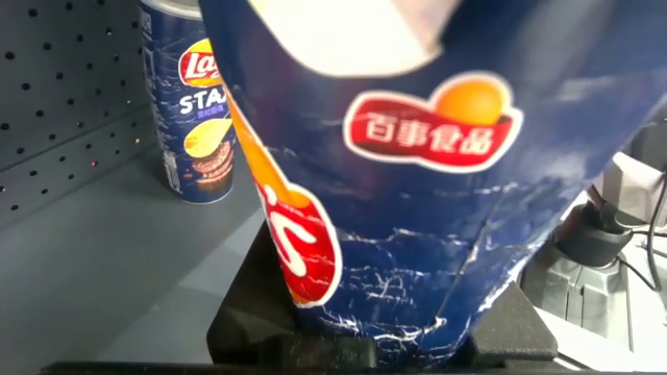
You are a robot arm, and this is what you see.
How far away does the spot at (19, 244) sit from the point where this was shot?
0.288 meters
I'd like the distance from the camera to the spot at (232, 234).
0.347 meters
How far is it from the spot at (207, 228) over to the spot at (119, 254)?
0.079 meters
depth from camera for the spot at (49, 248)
0.292 meters
